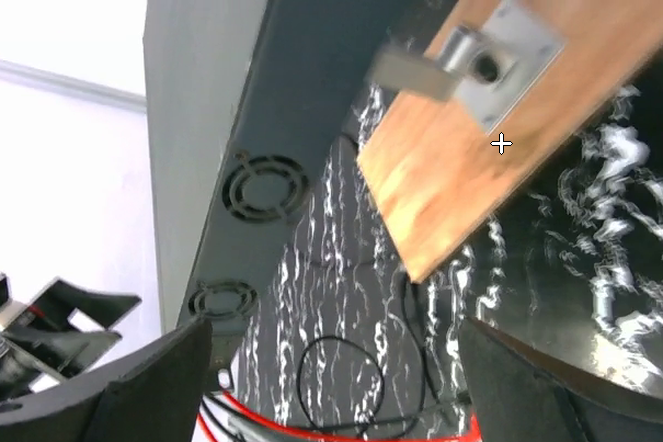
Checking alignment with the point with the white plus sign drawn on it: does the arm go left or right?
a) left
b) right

b) right

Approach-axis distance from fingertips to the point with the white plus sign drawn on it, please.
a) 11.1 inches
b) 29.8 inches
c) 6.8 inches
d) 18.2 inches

a) 11.1 inches

